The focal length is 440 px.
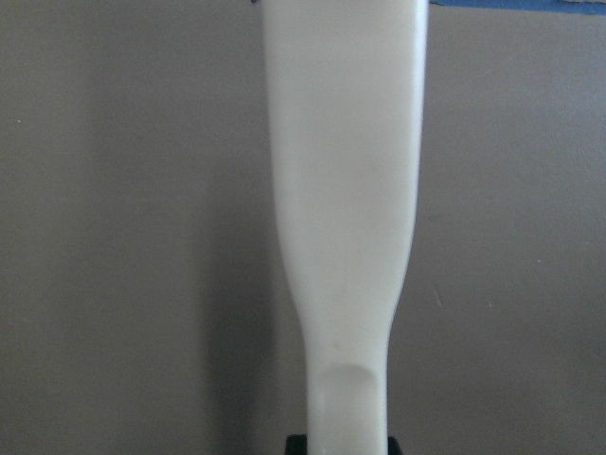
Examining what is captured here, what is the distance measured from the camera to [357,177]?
154 millimetres

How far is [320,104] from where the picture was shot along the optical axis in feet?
0.50

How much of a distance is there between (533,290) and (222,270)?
0.26 m

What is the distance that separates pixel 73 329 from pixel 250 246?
15.3cm

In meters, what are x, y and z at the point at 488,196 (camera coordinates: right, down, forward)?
(0.151, -0.024, 0.359)

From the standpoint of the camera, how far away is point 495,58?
0.35 metres

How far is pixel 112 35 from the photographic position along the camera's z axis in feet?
1.06

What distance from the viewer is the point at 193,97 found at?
1.094 feet

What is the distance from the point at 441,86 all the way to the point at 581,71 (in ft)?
0.39

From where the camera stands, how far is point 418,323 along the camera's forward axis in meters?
0.36

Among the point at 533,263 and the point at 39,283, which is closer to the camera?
the point at 39,283

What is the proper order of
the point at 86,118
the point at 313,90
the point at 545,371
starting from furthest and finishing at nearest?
the point at 545,371 → the point at 86,118 → the point at 313,90

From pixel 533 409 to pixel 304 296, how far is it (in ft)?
1.06

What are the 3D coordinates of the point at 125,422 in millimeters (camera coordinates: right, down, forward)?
(-144, 158, 353)

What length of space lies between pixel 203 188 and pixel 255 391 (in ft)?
0.56

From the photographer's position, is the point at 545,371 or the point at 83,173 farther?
the point at 545,371

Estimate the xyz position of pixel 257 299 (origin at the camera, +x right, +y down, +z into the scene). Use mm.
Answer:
(-38, 59, 352)

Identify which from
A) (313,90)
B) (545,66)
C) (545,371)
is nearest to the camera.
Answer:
(313,90)

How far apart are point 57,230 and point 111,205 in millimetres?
45

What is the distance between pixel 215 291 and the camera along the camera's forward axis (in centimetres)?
34.9

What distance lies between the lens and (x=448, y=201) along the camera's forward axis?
357 millimetres

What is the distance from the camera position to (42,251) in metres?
0.34

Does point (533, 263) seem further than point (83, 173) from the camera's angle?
Yes
